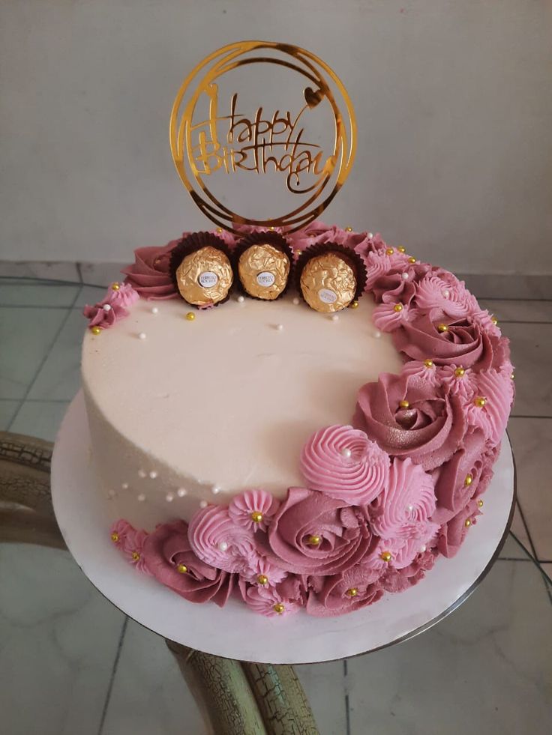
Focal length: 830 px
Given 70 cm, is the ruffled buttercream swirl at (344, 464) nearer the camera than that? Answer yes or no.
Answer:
Yes
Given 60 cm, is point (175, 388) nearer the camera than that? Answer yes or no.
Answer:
Yes
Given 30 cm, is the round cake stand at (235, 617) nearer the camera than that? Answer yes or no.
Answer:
No
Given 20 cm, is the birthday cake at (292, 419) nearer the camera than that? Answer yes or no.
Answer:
No
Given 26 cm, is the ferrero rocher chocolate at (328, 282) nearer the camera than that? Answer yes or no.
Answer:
No
